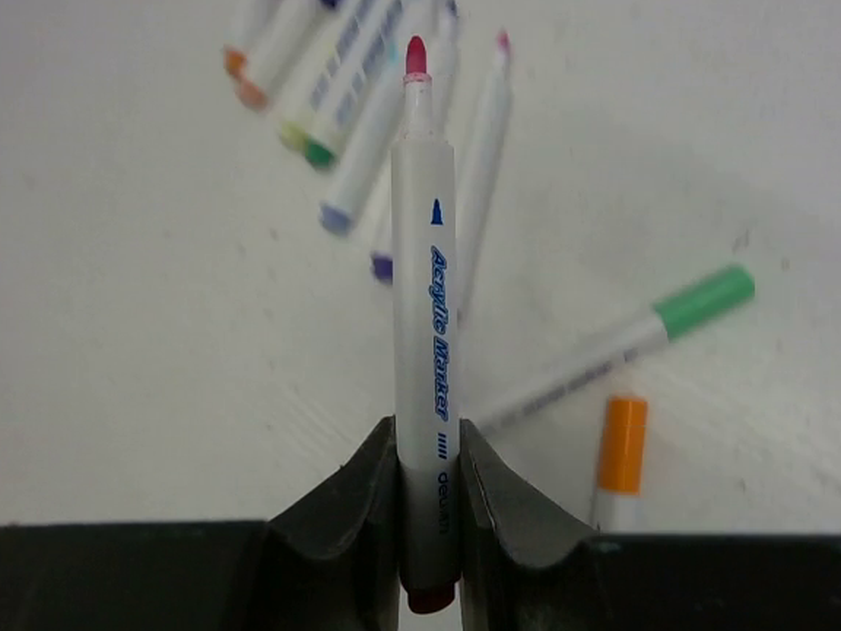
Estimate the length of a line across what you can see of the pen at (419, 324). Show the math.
Actual size ≈ 1.2 cm
Endpoints: (394, 325), (455, 324)
Size in pixels = √((455 − 394)² + (325 − 324)²) = 61 px
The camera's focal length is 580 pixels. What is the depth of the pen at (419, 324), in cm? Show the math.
Depth = focal length × actual size ÷ size in pixels = 580 × 1.2 ÷ 61 = 11.4 cm
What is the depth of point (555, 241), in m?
0.203
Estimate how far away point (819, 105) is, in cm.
18.9
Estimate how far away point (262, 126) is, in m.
0.239
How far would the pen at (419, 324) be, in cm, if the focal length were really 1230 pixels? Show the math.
Depth = focal length × actual size ÷ size in pixels = 1230 × 1.2 ÷ 61 = 24.2 cm
